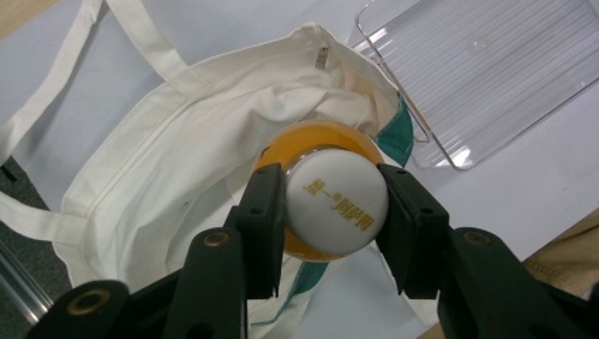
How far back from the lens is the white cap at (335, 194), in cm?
Somewhere near 9.0 cm.

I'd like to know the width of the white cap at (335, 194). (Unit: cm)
2.9 cm

